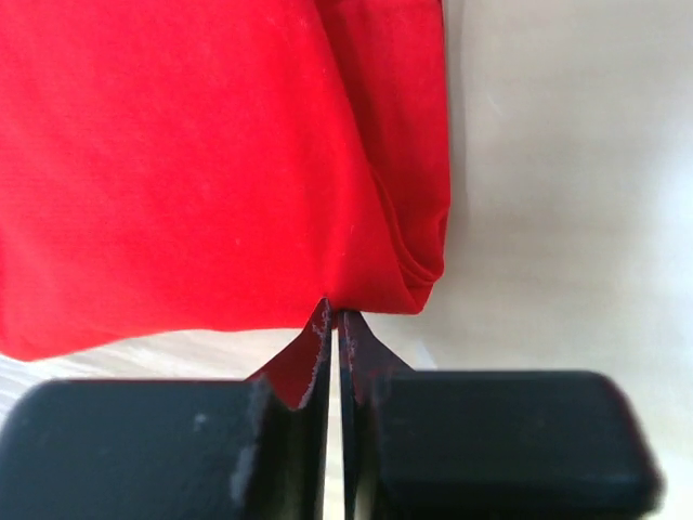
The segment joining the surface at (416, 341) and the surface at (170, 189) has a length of 4 inches.
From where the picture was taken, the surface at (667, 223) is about 4 inches away.
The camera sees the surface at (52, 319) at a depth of 8 inches.
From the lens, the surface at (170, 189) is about 6 inches away.
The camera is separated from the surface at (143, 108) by 6 inches.
